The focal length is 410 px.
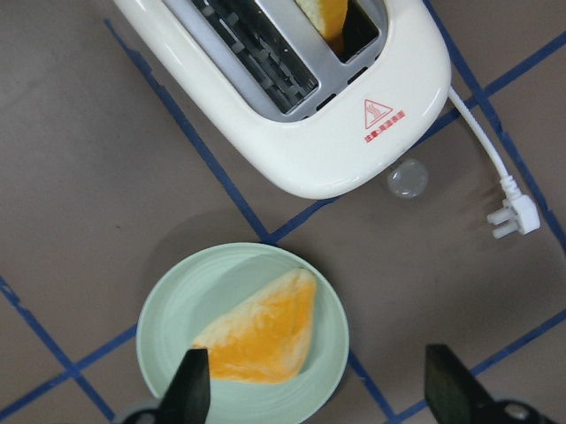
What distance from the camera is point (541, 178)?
38.9cm

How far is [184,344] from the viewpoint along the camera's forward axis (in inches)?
15.84

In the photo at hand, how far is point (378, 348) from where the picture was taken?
41.3 cm

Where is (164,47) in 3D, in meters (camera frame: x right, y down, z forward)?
(-0.066, -0.087, 0.219)

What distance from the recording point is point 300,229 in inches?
15.45

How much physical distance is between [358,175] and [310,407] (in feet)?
0.90

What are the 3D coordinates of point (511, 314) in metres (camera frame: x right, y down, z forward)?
(0.225, 0.106, 0.411)

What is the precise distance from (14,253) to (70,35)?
21.0 cm

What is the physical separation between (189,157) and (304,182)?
181mm

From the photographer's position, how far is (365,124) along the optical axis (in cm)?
22.5

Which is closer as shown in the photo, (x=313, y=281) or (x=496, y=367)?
(x=313, y=281)

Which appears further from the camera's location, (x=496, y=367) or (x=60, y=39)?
(x=496, y=367)

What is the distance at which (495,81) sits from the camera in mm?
373

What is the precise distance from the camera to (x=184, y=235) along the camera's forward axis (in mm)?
391

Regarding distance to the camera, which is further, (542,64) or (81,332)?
(81,332)

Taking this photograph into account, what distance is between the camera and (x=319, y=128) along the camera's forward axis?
22.6cm

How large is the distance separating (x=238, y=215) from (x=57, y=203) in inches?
6.67
